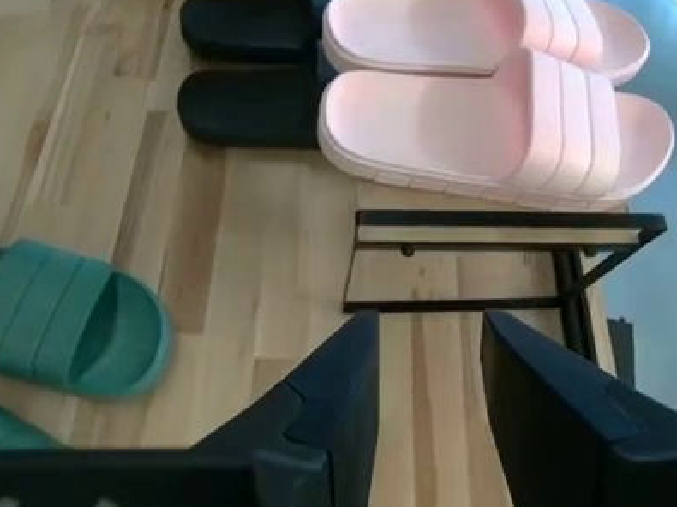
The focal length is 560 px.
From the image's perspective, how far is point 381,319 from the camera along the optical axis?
0.493 metres

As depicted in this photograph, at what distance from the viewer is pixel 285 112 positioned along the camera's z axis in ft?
1.811

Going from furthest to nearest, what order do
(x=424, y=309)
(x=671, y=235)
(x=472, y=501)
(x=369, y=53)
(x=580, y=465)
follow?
(x=671, y=235) → (x=424, y=309) → (x=472, y=501) → (x=369, y=53) → (x=580, y=465)

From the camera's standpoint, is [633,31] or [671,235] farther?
[671,235]

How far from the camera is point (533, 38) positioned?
367 mm

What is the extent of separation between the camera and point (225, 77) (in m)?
0.565

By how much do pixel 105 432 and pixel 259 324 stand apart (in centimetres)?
14.2

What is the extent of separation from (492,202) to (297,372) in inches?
12.20

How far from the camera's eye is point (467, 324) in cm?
49.4

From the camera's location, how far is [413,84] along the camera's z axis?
0.381 m

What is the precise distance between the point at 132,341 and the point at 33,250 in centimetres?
10.2

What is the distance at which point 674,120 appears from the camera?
5.545 ft

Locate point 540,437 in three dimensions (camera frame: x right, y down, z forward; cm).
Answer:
(2.8, 2.5, 7.5)

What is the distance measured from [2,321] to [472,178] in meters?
0.346

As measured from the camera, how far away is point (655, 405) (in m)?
0.066

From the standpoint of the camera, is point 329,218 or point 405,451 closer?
point 405,451

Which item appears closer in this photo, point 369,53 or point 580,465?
point 580,465

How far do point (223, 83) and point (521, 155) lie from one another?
1.108 feet

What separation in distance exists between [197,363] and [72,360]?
0.092 m

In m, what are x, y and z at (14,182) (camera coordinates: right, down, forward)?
(-0.296, -0.066, 0.535)

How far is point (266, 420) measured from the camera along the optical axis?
65 mm

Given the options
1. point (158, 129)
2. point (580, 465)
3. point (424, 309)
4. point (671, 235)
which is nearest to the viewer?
point (580, 465)

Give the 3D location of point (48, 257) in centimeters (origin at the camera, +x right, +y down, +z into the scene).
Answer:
(-22.2, 0.3, 45.0)
